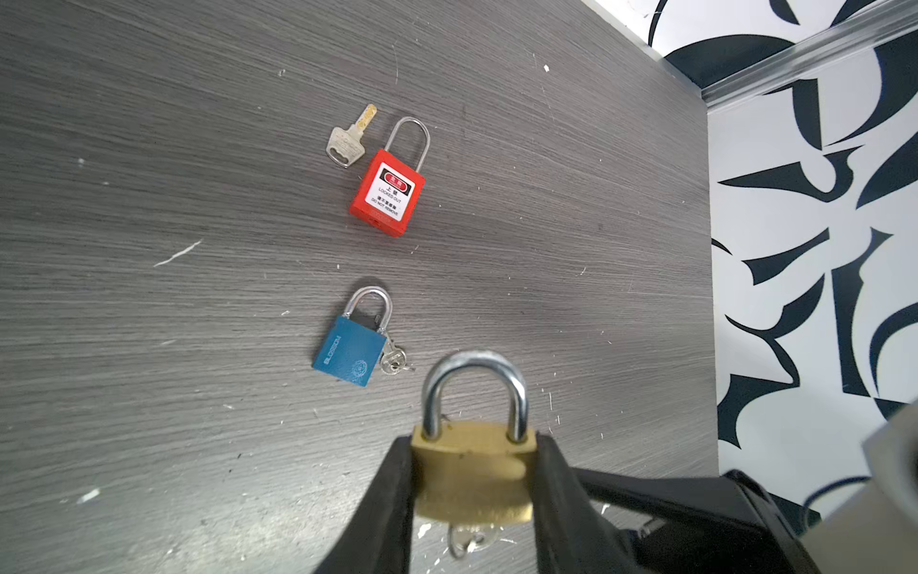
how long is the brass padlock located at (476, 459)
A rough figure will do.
5 cm
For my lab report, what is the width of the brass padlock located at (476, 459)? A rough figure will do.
3 cm
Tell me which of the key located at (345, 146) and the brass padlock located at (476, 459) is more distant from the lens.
the key
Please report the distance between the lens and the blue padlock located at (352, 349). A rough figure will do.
21 cm
